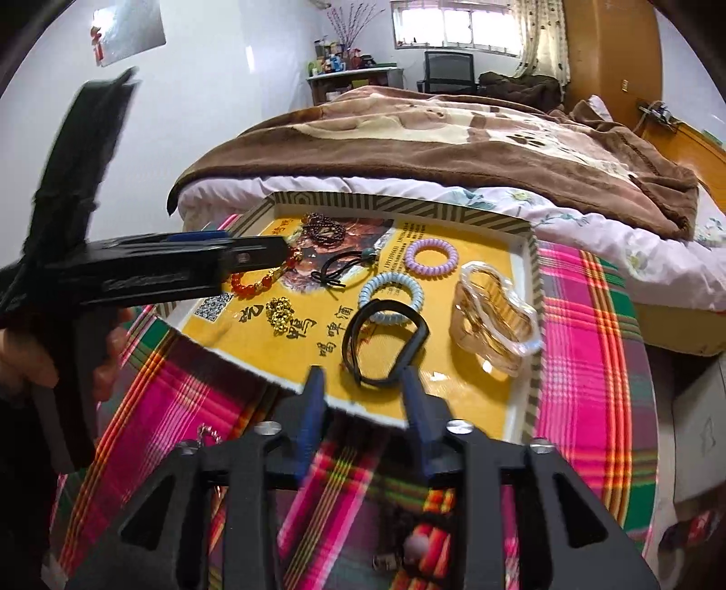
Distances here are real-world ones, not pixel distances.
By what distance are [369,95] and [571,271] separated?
154.2 cm

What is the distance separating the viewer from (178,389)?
20.0 cm

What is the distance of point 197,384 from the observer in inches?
7.96

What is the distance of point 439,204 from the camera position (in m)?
0.275

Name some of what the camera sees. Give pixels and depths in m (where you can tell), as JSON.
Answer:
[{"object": "gold chain", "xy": [279, 313]}, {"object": "yellow box lid", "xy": [458, 404], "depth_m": 0.169}, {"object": "black band", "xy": [385, 342]}, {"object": "plaid cloth", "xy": [590, 372], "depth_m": 0.162}]

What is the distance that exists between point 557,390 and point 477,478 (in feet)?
0.514

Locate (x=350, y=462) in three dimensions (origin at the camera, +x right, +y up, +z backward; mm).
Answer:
(-6, -98, -155)

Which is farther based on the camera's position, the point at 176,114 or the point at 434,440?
the point at 176,114

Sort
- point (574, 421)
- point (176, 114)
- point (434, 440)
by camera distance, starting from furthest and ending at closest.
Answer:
1. point (176, 114)
2. point (574, 421)
3. point (434, 440)

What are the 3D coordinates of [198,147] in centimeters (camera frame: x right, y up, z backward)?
(-89.5, 86.7, -117.3)

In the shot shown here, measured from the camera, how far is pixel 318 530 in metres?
0.126

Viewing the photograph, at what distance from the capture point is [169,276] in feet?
0.283

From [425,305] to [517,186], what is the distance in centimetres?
41.3

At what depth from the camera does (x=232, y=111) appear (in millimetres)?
1284

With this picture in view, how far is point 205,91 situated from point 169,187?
1.998ft

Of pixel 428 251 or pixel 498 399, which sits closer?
pixel 498 399

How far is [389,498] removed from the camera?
0.136 m

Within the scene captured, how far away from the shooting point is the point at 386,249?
28.0cm
